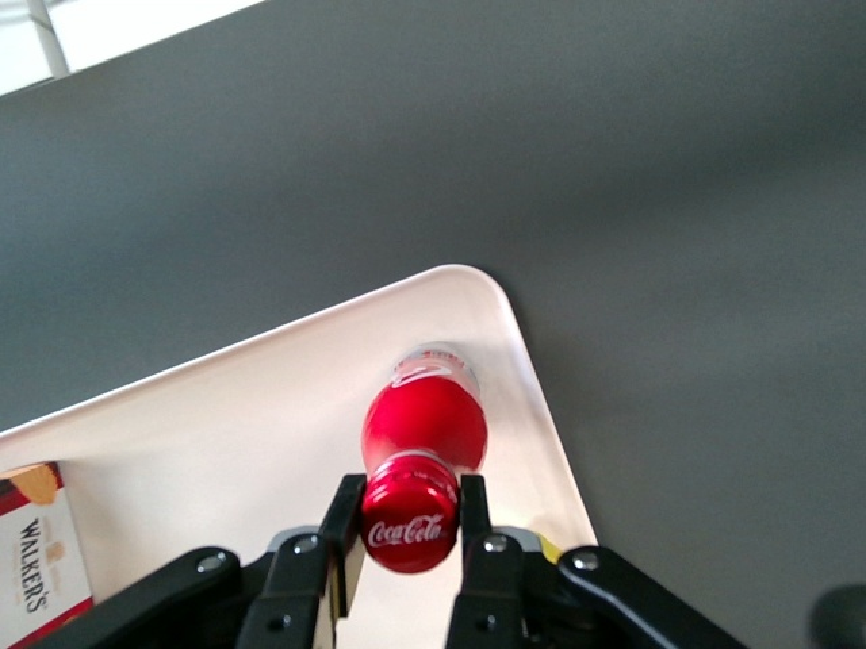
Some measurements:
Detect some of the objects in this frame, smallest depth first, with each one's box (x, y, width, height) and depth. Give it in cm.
yellow object: [536, 533, 27, 31], 29.2 cm
Walkers cookie box: [0, 462, 93, 187], 29.3 cm
white tray: [0, 265, 595, 384], 31.7 cm

